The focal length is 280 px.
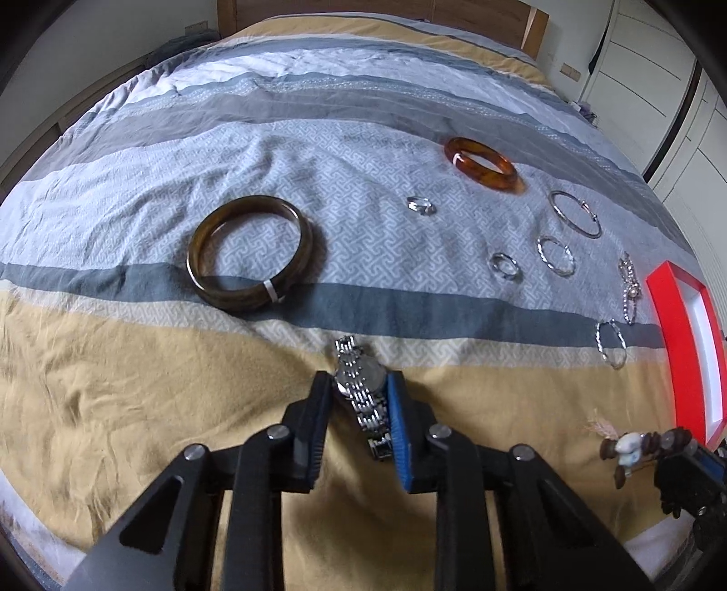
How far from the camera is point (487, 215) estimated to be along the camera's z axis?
0.594 feet

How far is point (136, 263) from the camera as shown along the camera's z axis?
133 mm

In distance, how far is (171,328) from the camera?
0.117 meters

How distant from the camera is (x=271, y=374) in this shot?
0.368 feet

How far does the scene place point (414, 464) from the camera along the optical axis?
2.69 inches

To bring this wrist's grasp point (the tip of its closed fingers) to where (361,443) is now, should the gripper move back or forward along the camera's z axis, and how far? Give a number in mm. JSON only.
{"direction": "back", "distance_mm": 29}

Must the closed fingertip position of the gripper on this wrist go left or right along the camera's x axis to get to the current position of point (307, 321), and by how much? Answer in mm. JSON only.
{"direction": "left", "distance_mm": 24}

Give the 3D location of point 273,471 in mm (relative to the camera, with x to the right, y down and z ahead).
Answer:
(-23, 45, 64)

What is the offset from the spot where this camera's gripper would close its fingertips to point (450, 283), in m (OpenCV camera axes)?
(0.049, -0.047, 0.014)

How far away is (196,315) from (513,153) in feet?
1.087

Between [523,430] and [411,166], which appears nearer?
[523,430]

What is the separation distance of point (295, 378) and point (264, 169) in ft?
0.497

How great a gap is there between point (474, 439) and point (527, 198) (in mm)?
210

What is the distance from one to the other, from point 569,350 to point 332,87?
403mm

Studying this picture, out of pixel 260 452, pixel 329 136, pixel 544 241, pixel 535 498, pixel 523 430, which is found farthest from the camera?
pixel 329 136

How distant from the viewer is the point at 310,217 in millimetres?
159

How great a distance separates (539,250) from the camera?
17.2cm

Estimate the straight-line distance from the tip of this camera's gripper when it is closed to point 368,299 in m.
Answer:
0.038

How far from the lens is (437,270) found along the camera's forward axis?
148 mm

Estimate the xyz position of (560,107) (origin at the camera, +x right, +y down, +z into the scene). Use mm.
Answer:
(685, -675, 576)

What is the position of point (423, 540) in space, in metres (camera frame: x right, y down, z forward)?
(0.026, 0.095, 0.081)

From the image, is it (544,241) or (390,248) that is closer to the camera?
(390,248)

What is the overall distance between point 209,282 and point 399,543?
15.2cm

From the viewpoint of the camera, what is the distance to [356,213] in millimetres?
162

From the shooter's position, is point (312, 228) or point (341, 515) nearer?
point (341, 515)

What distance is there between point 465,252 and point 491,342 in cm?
5.8

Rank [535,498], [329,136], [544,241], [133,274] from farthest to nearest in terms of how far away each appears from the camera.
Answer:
[329,136] → [544,241] → [133,274] → [535,498]
